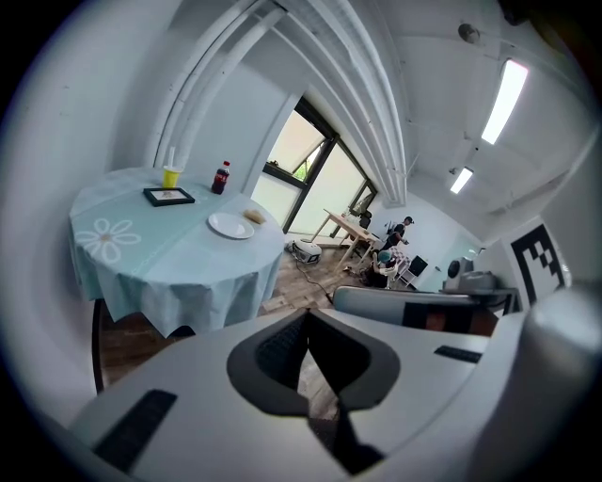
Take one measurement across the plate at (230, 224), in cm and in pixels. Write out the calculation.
Real span ≈ 15.1 cm
Edge pixels: (208, 220), (254, 232)
Span in pixels = √((254 − 208)² + (232 − 220)²) = 48 px
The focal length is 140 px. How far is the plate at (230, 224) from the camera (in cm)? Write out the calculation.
Distance = focal length × real span / span in pixels = 140 × 15.1 / 48 = 44.0 cm
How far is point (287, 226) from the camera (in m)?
2.23
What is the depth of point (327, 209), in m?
2.78
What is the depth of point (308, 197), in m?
2.20
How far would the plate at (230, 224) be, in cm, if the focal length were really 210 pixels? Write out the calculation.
Distance = focal length × real span / span in pixels = 210 × 15.1 / 48 = 66.1 cm
